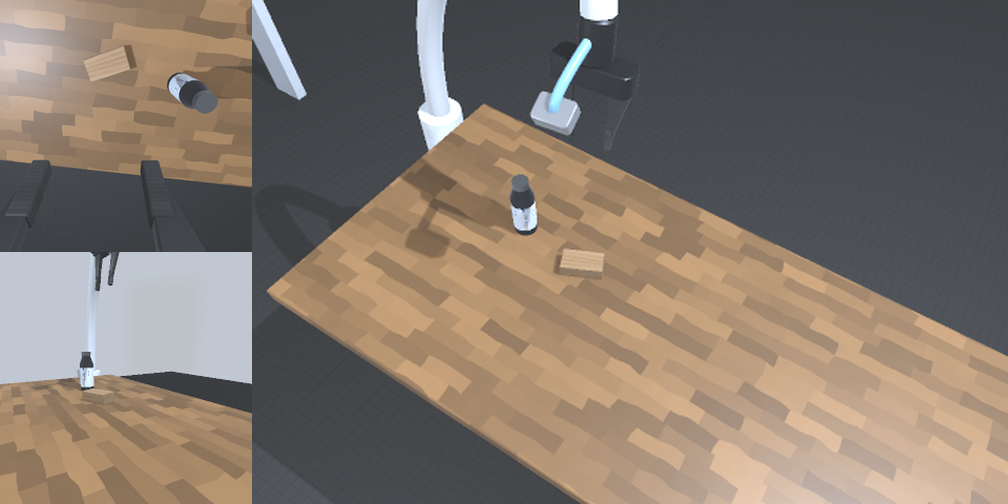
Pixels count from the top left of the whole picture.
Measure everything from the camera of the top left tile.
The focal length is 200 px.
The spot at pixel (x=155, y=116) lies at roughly 42.4 centimeters from the camera.
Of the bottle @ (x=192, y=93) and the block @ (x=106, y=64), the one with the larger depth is the block.
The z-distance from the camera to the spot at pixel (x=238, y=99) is 42.0 centimeters.
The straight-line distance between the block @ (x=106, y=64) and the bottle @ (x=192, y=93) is 15.4 centimeters.
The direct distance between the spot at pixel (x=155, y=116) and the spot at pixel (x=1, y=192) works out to 146.5 centimeters.
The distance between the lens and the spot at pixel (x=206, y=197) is 150.9 centimeters.
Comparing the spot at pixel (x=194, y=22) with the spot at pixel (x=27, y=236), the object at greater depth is the spot at pixel (x=27, y=236).
